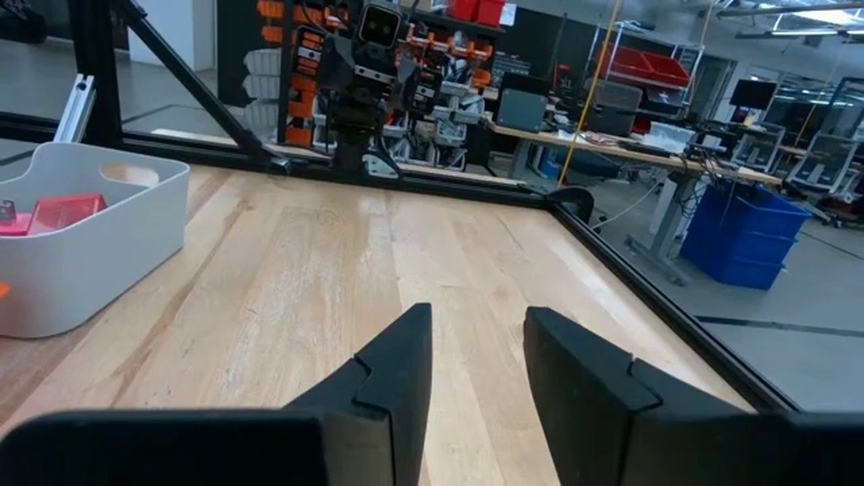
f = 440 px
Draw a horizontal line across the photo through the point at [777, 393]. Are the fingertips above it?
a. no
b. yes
b.
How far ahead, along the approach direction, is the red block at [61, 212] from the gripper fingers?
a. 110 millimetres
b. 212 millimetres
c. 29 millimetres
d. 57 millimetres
b.
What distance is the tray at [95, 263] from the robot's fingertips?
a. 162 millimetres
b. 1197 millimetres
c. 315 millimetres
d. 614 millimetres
c.
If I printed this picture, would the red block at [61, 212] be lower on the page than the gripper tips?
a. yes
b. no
b.
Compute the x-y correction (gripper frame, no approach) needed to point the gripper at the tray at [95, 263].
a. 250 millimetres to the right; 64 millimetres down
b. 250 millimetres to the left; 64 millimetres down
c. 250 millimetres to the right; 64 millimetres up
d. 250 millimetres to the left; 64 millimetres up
b.
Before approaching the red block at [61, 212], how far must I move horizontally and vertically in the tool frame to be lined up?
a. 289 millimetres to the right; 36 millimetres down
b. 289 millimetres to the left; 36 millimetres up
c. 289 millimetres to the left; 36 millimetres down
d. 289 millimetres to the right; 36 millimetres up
c.
